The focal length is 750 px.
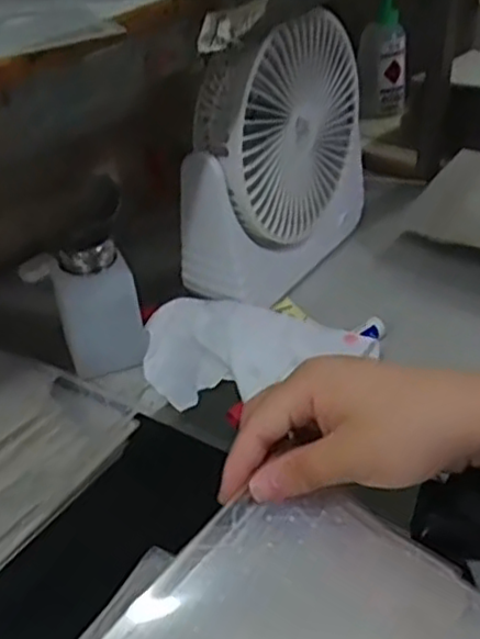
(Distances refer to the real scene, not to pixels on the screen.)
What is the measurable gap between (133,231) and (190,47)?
1.272 ft

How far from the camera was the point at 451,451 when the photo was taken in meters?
0.35

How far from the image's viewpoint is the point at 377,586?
0.37m

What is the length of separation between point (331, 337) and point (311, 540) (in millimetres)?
179

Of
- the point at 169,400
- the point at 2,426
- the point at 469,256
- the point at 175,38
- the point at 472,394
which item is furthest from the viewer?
the point at 469,256

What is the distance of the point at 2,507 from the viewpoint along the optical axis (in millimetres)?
410

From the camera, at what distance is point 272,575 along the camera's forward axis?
361 mm

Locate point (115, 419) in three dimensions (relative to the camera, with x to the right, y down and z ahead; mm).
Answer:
(-81, 66, 483)

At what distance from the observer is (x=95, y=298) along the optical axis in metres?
0.52

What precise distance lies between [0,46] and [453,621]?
0.33 metres

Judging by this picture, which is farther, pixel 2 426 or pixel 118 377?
pixel 118 377

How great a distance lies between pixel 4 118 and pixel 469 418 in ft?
0.82

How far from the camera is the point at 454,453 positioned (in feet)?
1.17

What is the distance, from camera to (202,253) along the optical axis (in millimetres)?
561

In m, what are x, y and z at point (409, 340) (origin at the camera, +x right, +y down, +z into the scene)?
(0.134, 0.017, 0.598)

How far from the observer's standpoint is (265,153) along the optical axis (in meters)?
0.53

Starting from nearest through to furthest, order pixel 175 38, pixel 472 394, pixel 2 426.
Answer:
pixel 472 394
pixel 175 38
pixel 2 426

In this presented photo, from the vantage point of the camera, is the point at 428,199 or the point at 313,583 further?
the point at 428,199

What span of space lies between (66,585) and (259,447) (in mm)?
297

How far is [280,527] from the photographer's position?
382 millimetres

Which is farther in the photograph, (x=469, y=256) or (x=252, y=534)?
(x=469, y=256)

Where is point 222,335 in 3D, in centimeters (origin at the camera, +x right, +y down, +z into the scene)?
(-1.3, 1.1, 53.0)

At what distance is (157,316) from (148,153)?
27.6cm
